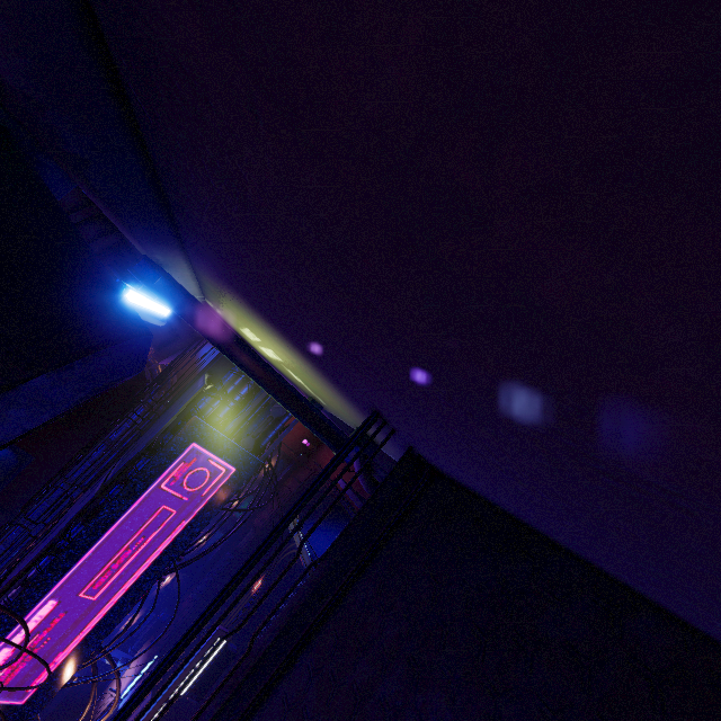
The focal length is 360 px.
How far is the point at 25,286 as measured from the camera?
2.17 m

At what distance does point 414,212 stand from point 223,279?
435cm

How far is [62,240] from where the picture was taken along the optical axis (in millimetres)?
2586

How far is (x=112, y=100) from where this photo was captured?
188 centimetres

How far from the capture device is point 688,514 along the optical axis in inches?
47.4

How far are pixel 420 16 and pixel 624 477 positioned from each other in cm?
150

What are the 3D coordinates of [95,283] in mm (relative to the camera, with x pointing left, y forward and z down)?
(1975, 2684, -574)

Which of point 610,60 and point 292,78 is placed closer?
point 610,60

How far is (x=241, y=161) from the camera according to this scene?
1.49 meters

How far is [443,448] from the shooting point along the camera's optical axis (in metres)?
3.33

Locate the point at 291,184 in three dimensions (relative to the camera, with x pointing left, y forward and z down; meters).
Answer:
(0.26, 1.34, -0.65)

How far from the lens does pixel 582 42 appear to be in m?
0.47

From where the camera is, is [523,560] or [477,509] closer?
[523,560]

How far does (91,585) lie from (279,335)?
55.8ft

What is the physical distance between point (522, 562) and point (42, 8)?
177 inches

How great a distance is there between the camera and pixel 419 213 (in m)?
0.96

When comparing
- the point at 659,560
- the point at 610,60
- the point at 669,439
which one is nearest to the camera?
the point at 610,60

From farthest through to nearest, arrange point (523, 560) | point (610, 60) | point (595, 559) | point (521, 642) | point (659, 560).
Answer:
point (523, 560), point (521, 642), point (595, 559), point (659, 560), point (610, 60)

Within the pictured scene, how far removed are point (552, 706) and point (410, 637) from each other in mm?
1357

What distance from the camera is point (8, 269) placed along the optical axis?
6.98ft

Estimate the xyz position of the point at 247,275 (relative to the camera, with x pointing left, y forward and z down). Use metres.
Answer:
(1.06, 3.37, -0.79)

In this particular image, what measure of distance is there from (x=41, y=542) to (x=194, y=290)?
9440mm
